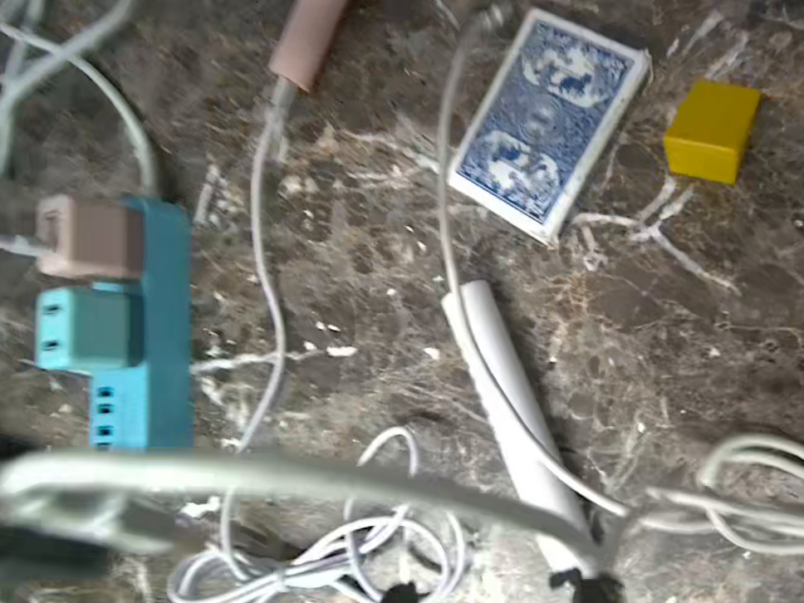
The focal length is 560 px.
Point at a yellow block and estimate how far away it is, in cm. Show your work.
Pixel: (705, 139)
Opposite edges: (675, 118), (747, 141)
Size in pixels = √((747 − 675)² + (141 − 118)²) = 76 px
Actual size ≈ 3.1 cm
Distance from the camera = focal length × actual size ÷ size in pixels = 560 × 3.1 ÷ 76 = 22.8 cm
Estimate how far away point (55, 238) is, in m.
0.302
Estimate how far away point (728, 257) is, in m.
0.246
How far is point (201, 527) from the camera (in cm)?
34.3
